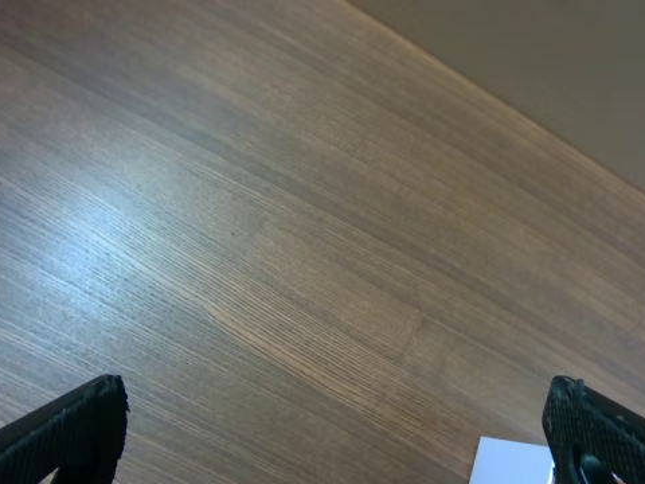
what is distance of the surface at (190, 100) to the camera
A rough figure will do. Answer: 17 inches
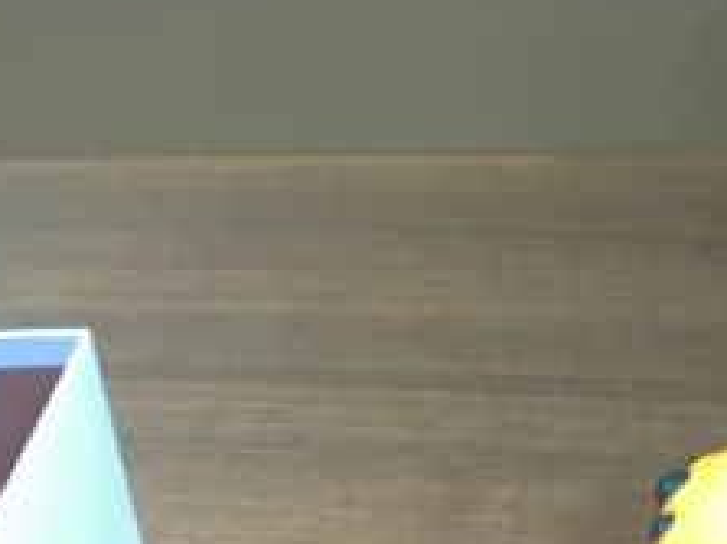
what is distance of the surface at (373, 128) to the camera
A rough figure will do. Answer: 25 inches
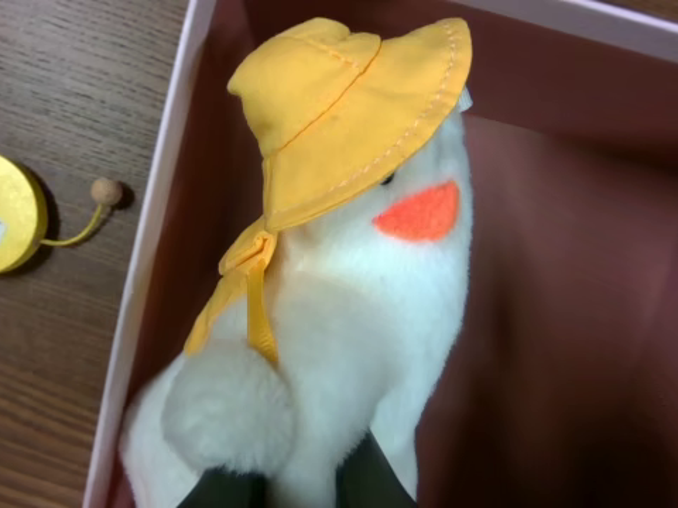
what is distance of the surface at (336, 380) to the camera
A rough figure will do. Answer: 3 inches
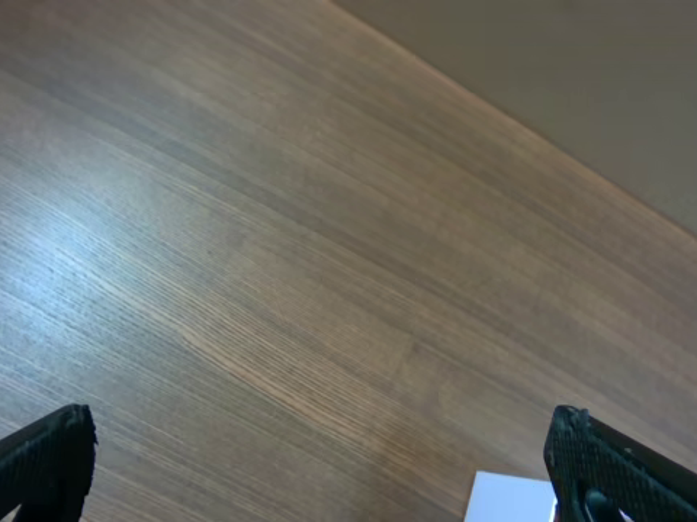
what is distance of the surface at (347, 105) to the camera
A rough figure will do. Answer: 18 inches
